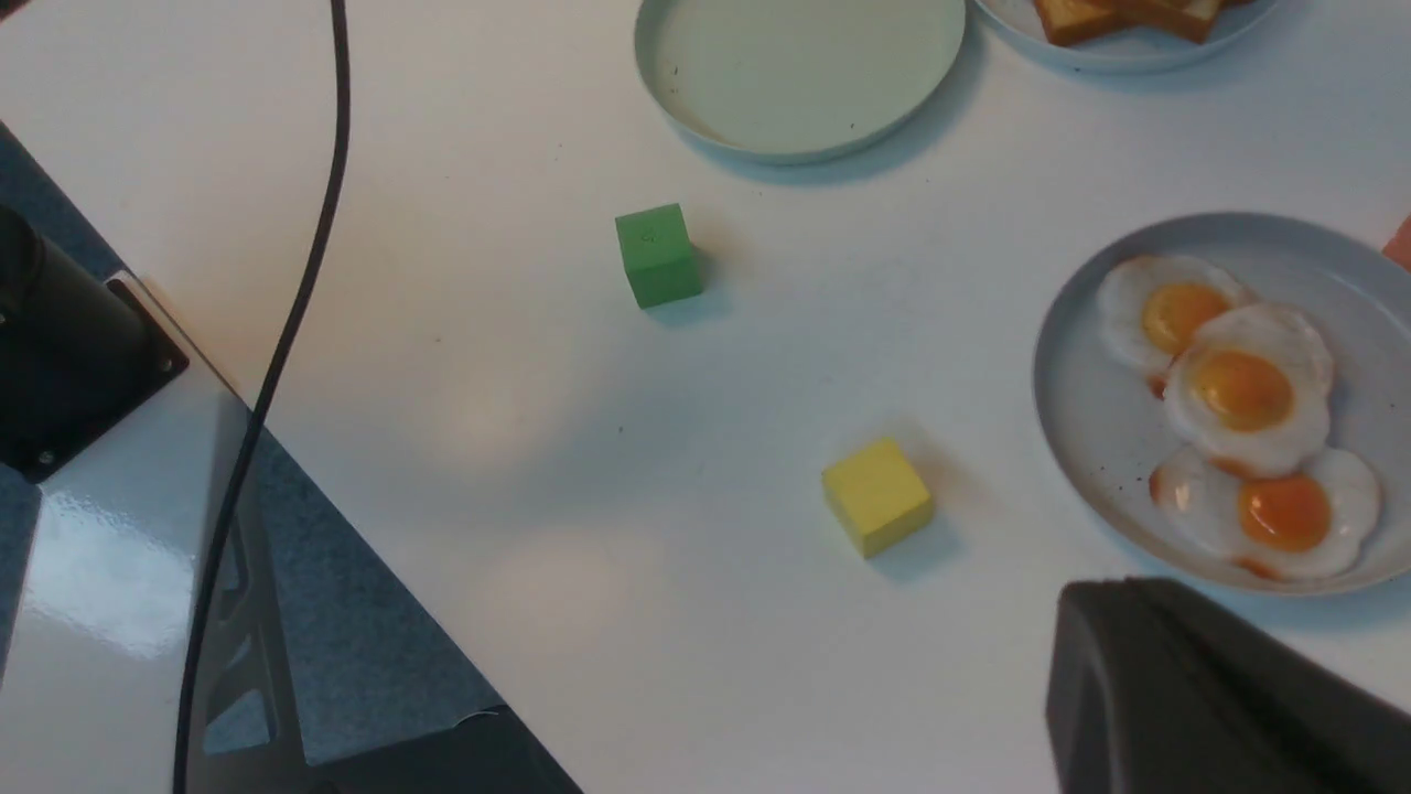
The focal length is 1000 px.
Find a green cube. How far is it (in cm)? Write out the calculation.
Location: (658, 253)
Opposite edges: (648, 209), (671, 302)
Apparent size = sqrt((671 - 648)^2 + (302 - 209)^2) = 96 px
Physical size: about 4.8 cm
Distance = focal length * physical size / apparent size = 1000 * 4.8 / 96 = 50.0 cm
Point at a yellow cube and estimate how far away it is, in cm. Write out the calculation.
Location: (879, 494)
Opposite edges: (851, 454), (904, 538)
Apparent size = sqrt((904 - 851)^2 + (538 - 454)^2) = 99 px
Physical size: about 4.4 cm
Distance = focal length * physical size / apparent size = 1000 * 4.4 / 99 = 44.4 cm
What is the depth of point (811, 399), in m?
0.49
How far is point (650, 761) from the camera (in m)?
0.42
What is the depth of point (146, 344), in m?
0.53
